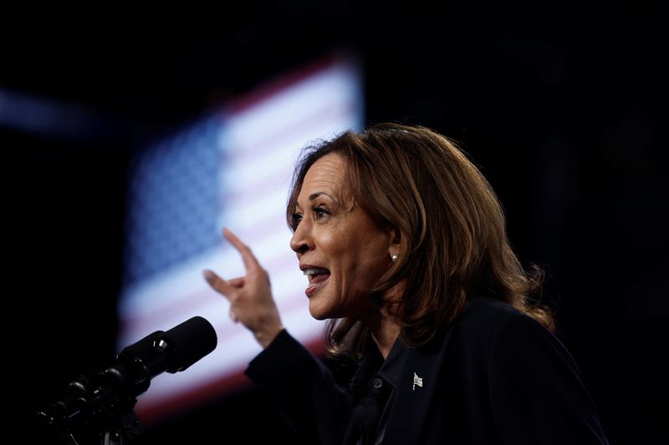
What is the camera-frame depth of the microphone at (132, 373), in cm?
403.5
